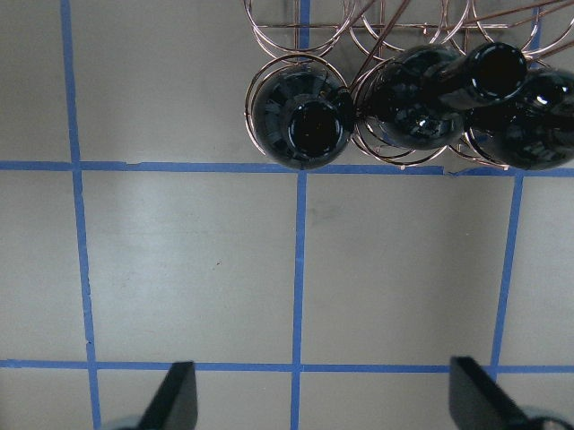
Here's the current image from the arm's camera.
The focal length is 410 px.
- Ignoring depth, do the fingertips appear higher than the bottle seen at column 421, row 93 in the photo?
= no
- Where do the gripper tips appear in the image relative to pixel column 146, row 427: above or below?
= above
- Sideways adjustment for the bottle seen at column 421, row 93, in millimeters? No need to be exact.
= right by 70
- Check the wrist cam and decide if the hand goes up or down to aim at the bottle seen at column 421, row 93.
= up
